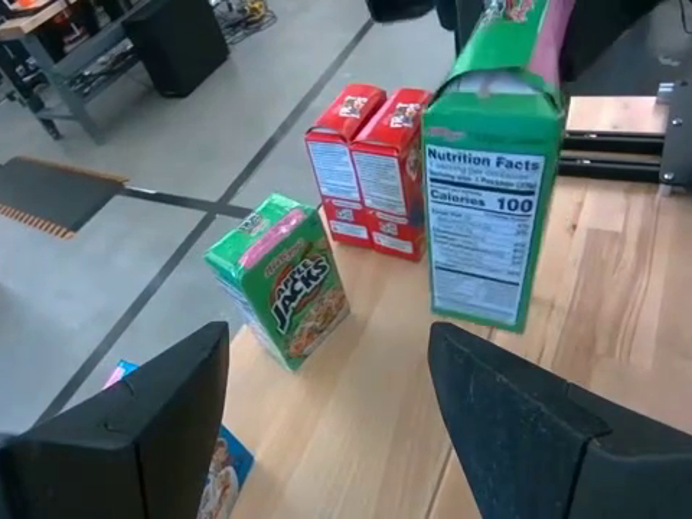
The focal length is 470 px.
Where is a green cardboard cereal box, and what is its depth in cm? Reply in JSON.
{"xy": [493, 124], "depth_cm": 13.2}
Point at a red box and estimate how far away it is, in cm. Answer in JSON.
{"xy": [349, 114], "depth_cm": 36.2}
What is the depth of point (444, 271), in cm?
19.5
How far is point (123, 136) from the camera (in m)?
3.275
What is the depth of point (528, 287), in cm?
18.0
